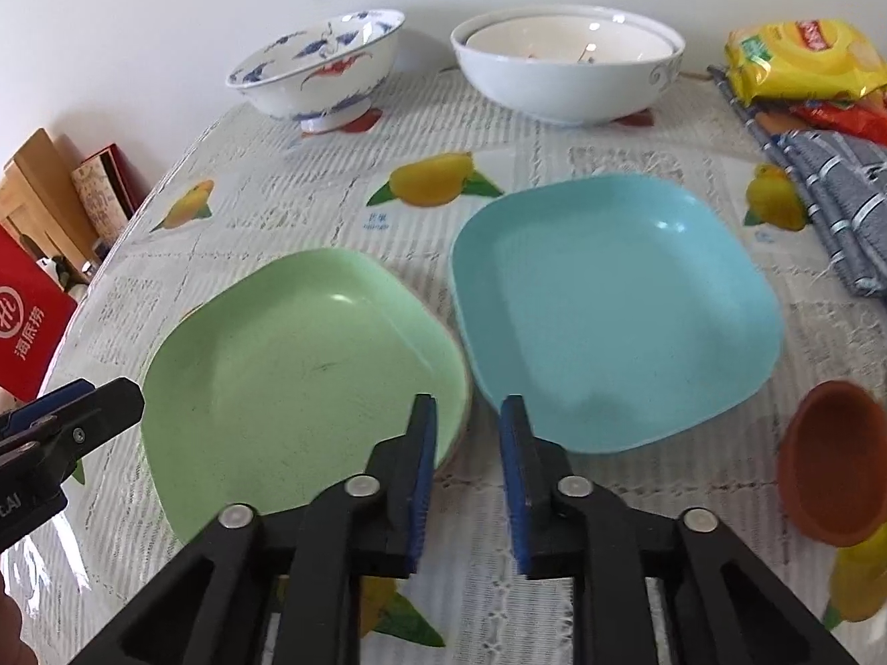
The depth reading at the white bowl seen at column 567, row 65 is 22.5 centimetres.
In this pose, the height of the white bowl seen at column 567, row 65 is 6.7 centimetres.
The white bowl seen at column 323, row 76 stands 7.9 centimetres high.
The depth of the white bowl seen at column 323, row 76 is 27.4 centimetres.
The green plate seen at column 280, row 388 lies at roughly 18.2 centimetres from the camera.
